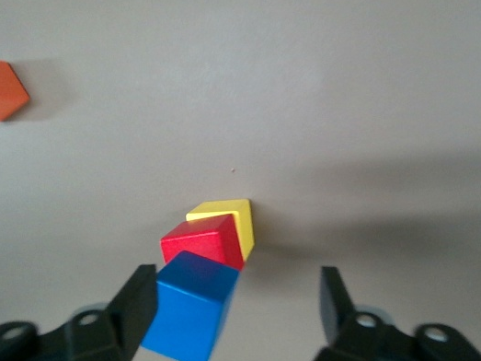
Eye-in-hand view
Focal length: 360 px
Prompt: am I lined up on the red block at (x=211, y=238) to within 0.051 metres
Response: Yes

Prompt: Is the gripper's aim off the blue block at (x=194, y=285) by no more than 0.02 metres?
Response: No

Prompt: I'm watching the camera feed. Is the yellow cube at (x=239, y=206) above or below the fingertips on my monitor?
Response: Above

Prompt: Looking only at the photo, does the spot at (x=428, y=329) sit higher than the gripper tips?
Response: No

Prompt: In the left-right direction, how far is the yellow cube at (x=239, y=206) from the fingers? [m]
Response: 0.01 metres left

